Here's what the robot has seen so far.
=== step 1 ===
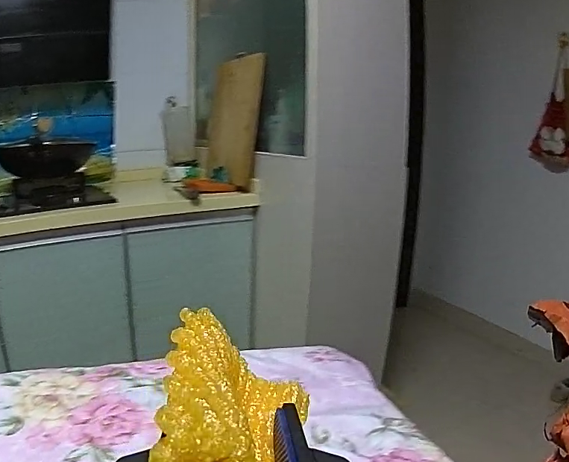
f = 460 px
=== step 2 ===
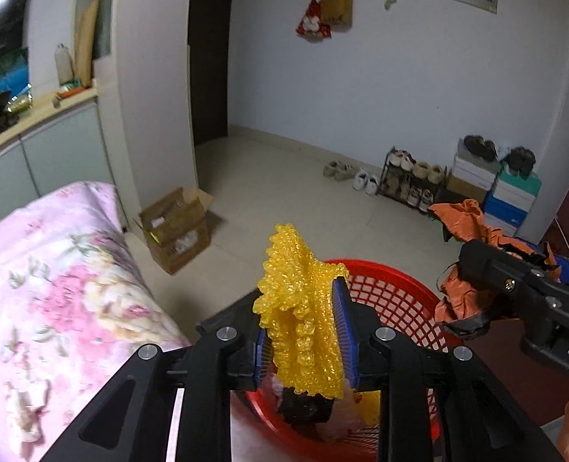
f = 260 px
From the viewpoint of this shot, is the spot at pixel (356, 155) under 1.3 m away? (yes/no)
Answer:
No.
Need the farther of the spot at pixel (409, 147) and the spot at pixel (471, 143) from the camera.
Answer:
spot at pixel (409, 147)
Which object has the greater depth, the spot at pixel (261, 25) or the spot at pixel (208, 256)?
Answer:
spot at pixel (261, 25)
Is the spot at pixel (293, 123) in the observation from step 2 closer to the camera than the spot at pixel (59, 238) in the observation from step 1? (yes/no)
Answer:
No.
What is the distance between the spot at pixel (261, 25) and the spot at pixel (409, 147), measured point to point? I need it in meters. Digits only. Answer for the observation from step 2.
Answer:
1.5
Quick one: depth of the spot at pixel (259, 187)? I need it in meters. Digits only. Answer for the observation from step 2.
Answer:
1.6
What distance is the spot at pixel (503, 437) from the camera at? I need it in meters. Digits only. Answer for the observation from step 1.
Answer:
1.4
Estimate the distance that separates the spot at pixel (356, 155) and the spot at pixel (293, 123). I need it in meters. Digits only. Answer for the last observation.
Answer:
0.6
